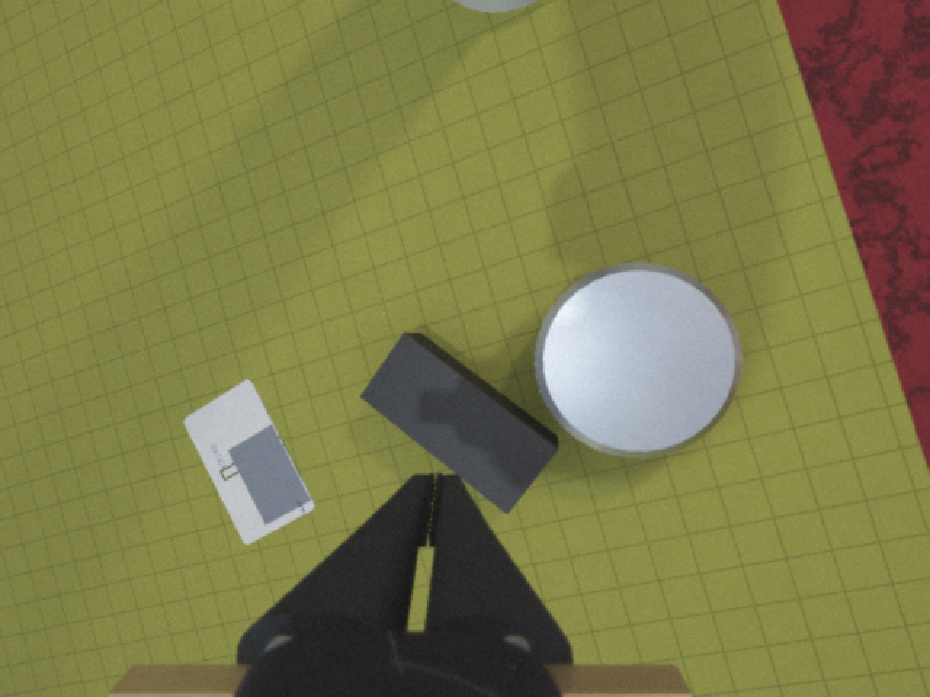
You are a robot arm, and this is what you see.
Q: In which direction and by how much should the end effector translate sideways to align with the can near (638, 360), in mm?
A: right: 83
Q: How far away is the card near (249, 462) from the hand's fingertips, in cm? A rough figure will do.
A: 17
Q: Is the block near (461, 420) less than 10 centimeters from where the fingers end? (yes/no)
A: yes
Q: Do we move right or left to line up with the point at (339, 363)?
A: left
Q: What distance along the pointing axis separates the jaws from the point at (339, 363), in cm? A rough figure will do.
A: 11
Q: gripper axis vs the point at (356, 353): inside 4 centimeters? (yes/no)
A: no
